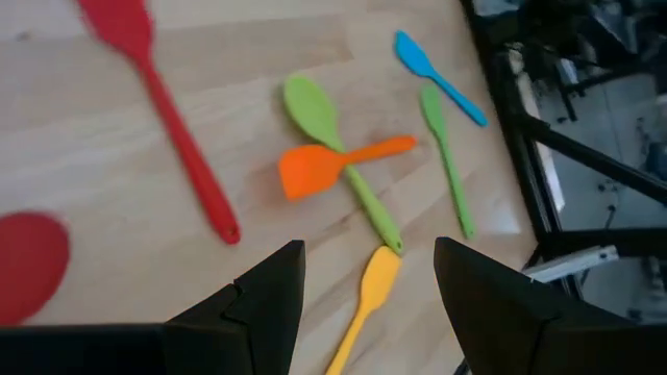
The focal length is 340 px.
Q1. Does the end effector have to travel left to line up with the red spoon seen at (33, 234)? Answer in JSON.
A1. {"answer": true}

Q2. Which way should I jog the tool to line it up with the red handle seen at (214, 202), left or right? Answer in JSON.
A2. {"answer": "left"}

Q3. Teleop check — nudging the hand 4.8 cm forward, would it still be short of the red spoon seen at (33, 234)? Answer in JSON.
A3. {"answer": true}

Q4. Forward distance along the approach axis, fingertips to the red handle seen at (214, 202)? Use centimetres. Answer in JSON.
A4. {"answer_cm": 12.0}

